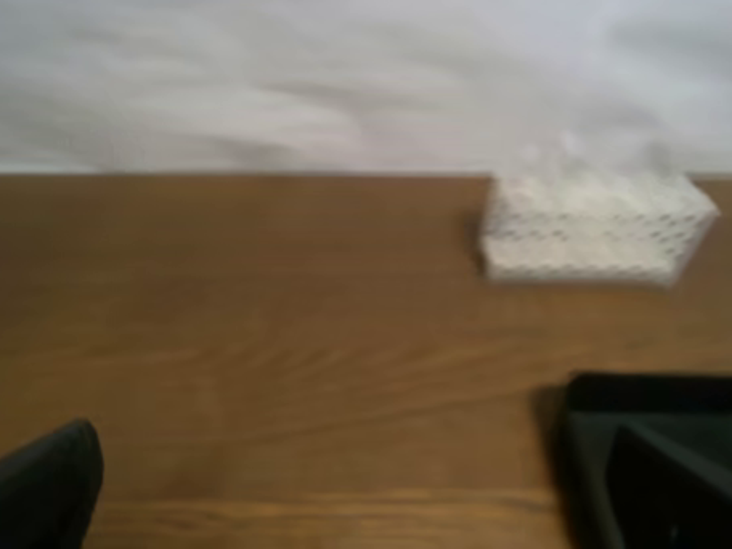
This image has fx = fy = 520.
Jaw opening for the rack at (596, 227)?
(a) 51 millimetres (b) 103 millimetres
(b) 103 millimetres
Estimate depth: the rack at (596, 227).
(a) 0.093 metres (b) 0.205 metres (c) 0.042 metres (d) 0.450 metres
(d) 0.450 metres
